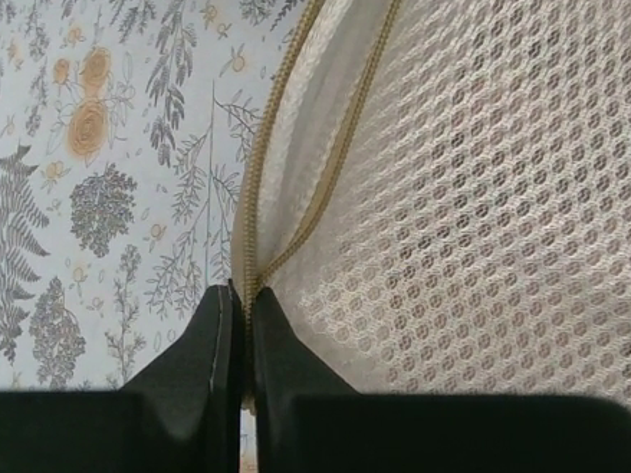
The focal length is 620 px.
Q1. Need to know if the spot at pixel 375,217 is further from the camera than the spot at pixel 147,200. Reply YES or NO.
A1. NO.

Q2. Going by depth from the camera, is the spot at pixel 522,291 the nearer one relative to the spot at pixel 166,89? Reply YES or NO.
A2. YES.

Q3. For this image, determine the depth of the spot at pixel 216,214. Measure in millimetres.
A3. About 336 millimetres.

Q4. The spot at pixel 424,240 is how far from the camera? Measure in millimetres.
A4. About 153 millimetres.

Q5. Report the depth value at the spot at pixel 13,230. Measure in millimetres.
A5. About 428 millimetres.

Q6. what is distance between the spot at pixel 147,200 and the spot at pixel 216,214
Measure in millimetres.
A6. About 55 millimetres.

